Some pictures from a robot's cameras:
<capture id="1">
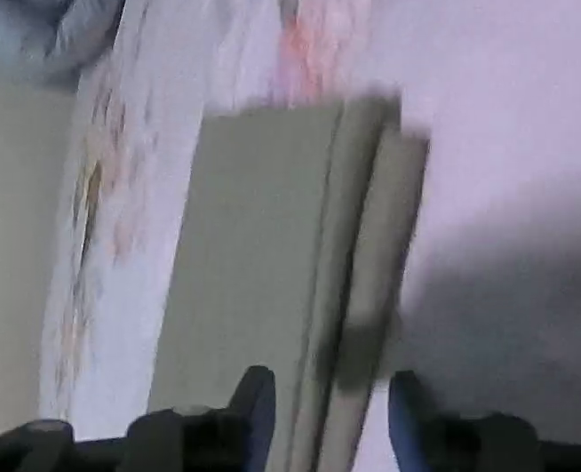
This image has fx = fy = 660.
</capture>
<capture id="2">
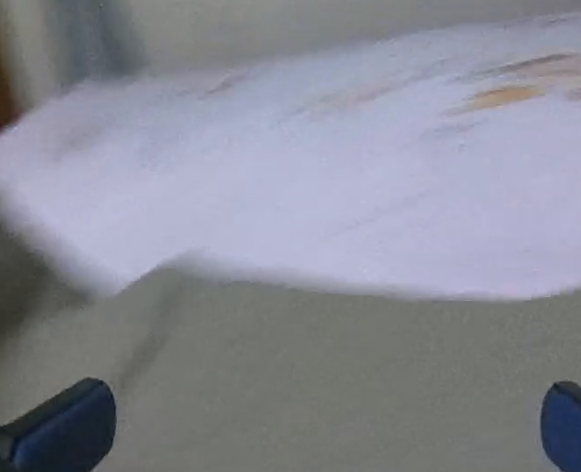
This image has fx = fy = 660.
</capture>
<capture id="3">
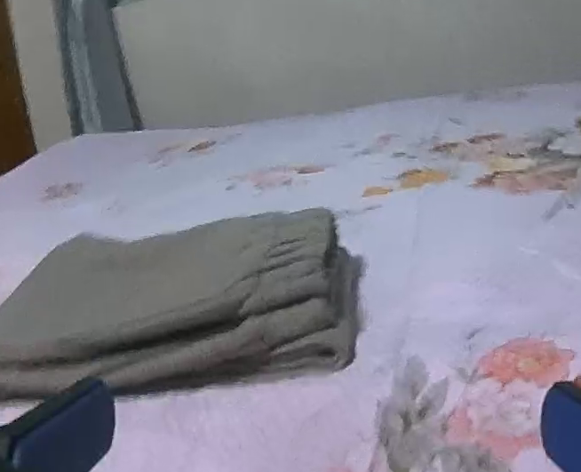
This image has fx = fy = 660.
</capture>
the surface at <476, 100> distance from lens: 126.1 cm
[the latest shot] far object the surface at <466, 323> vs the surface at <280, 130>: the surface at <280, 130>
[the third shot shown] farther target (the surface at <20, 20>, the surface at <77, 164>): the surface at <20, 20>
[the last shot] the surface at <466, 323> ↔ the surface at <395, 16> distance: 155.2 cm
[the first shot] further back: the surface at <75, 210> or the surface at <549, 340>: the surface at <75, 210>
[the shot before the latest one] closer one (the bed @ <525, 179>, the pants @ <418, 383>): the pants
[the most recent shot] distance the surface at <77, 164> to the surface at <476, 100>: 84.1 cm
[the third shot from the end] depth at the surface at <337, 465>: 19.8 cm
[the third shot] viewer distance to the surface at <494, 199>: 66.8 cm
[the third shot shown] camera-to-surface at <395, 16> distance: 182.3 cm
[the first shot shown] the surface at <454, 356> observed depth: 16.6 cm
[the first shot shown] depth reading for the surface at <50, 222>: 184.2 cm
